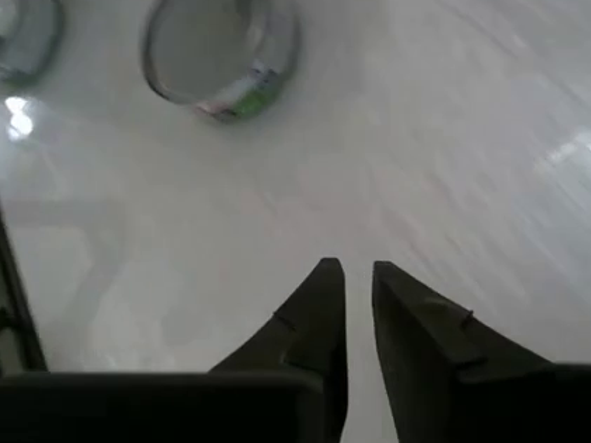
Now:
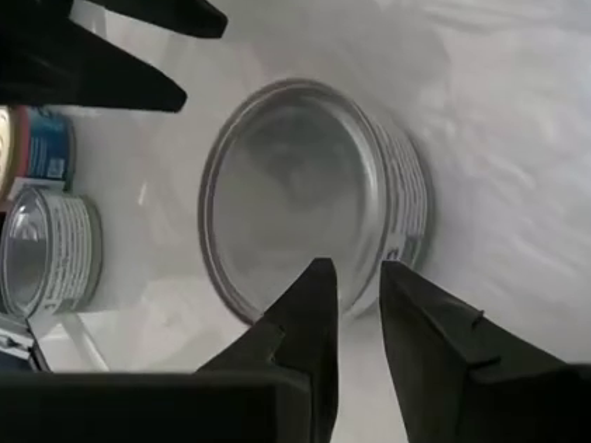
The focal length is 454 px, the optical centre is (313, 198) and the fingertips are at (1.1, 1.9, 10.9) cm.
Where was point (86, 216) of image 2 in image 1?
[52, 14]
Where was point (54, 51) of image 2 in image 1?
out of view
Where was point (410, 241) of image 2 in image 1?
[272, 73]
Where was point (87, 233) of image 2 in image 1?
[49, 25]
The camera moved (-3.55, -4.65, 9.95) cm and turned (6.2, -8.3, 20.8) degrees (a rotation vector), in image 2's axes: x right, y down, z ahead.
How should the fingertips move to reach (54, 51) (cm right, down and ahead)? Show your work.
Match in image 1: out of view, so can't triangulate
Estimated depth ≈ 16.0 cm
Right of the camera ≈ -9.3 cm
Down from the camera ≈ -5.3 cm
From the fingertips = (right, down, depth) - fingertips = (-9.3, -5.3, 16.0) - (1.1, 1.9, 10.9) = (-10.4, -7.2, 5.1) cm
Between the fingers? no
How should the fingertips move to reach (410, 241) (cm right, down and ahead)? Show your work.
Match in image 1: (272, 73)
Lens distortion: small
Corrected for the turn = (272, 73) rotated by (-6.2, 8.3, -20.8) degrees = (305, 135)
Parallax in y = 135 - 241 = -106 px
Pixels from centre = 135 - 198 = -63 px
Depth = (focal length × move down - pixels from centre × move ahead) / parallax = (454 × (-4.65) - (-63) × 9.95) / (-106) = (-2111.1 - (-626.85)) / (-106) = -1484.25 / (-106) = 14.0 cm
Right of the camera = (x - centre x) × depth / focal length = (410 - 313) × 14.0 / 454 = 3.0 cm
Down from the camera = (y - centre y) × depth / focal length = (241 - 198) × 14.0 / 454 = 1.3 cm
From the fingertips = (right, down, depth) - fingertips = (3.0, 1.3, 14.0) - (1.1, 1.9, 10.9) = (1.9, -0.6, 3.1) cm
Between the fingers? no
